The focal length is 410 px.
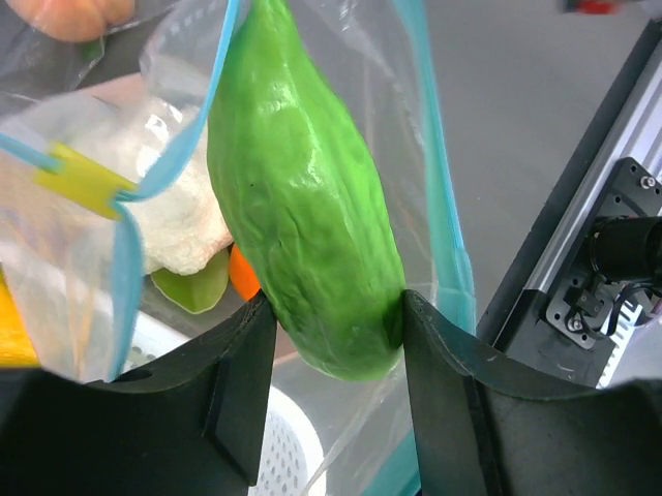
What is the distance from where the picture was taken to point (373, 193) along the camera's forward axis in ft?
0.387

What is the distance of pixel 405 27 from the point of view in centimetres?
35.8

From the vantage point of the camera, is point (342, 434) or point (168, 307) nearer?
point (168, 307)

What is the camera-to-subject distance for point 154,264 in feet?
0.762

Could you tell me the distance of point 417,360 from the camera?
4.46 inches

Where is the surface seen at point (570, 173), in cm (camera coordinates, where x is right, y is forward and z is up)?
(24.1, 41.2, 7.8)

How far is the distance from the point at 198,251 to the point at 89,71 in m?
0.164

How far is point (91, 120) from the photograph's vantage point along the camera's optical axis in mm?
192

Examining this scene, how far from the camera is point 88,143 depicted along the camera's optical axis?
0.633 feet

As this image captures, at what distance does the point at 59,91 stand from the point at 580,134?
0.463m

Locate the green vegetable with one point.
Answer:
(300, 185)

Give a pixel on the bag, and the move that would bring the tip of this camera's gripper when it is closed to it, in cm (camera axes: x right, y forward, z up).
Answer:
(435,207), offset (8.9, 21.4, 5.6)

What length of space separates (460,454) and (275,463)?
0.263 metres

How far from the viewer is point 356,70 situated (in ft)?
1.122

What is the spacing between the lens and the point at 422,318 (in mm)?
113

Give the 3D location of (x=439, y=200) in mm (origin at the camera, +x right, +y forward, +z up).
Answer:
(93, 365, 43)

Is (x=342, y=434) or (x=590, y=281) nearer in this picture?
(x=342, y=434)

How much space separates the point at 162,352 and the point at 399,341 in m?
0.148
